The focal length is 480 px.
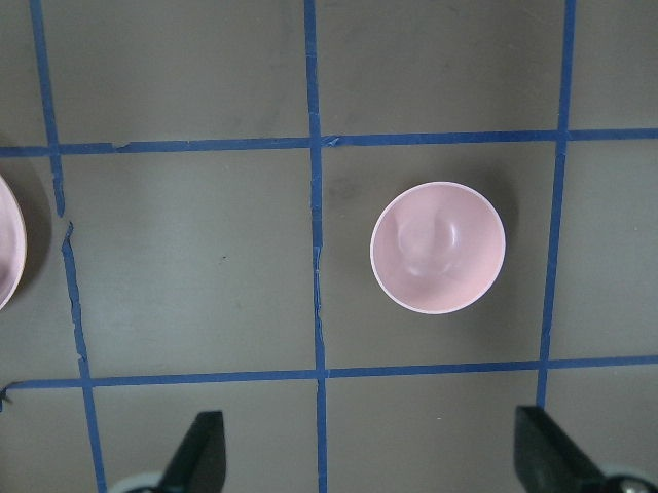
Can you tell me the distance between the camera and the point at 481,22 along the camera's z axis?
1.399 feet

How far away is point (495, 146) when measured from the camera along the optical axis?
45.2 cm

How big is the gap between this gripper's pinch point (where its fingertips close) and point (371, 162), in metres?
0.324

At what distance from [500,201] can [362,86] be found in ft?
0.566

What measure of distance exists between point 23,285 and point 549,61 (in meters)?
0.543

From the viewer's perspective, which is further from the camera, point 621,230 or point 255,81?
point 621,230

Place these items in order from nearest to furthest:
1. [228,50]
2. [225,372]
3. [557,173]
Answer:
[228,50] → [557,173] → [225,372]

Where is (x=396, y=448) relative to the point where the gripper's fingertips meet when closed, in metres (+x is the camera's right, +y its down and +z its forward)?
(0.059, 0.160, 0.358)

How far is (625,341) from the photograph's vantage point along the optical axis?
49.9cm

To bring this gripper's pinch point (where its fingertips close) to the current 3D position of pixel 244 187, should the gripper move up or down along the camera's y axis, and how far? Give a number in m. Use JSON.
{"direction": "up", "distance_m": 0.115}

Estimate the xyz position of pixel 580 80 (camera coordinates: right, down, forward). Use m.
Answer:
(0.231, -0.155, 0.440)

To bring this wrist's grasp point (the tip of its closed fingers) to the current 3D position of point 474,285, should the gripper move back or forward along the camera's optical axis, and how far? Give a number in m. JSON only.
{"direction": "forward", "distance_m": 0.277}

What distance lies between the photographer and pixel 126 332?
480mm

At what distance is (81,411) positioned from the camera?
49.8 centimetres

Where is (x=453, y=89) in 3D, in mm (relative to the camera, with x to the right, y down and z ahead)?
(114, -146, 439)

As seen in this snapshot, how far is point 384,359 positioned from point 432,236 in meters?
0.138

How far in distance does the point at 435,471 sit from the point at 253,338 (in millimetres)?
252

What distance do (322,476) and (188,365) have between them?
19.2 cm

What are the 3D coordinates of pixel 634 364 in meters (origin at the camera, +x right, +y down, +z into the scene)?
(0.323, 0.123, 0.505)

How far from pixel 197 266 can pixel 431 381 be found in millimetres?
268

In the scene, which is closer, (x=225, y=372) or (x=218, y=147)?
(x=218, y=147)

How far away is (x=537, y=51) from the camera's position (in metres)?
0.433

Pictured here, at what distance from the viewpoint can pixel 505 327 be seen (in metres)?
0.492

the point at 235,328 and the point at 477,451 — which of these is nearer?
the point at 235,328

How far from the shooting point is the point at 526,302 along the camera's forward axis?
0.487 m

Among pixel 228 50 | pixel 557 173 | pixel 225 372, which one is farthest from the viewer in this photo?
pixel 225 372

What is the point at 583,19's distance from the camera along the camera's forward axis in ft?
1.404
